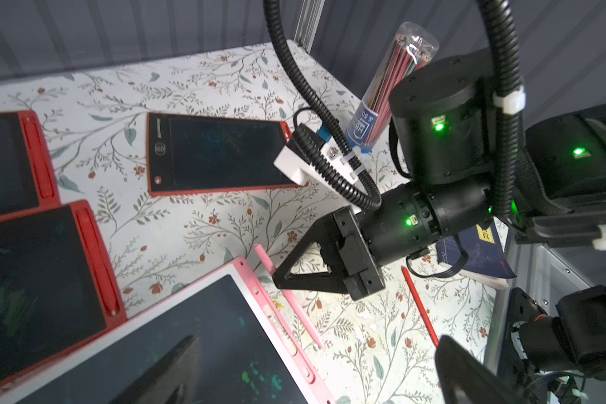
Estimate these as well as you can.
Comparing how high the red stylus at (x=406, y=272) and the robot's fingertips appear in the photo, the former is higher.
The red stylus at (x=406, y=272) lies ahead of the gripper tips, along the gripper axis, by 23.1 cm.
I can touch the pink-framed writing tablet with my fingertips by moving 7.9 cm left, 14.8 cm down and 9.6 cm forward.
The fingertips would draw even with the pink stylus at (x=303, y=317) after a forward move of 11.7 cm.
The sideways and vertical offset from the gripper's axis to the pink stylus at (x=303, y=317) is 1.3 cm left and 12.1 cm down.
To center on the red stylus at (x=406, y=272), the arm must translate right.
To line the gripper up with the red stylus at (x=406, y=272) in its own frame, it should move 14.0 cm right and 16.2 cm down.
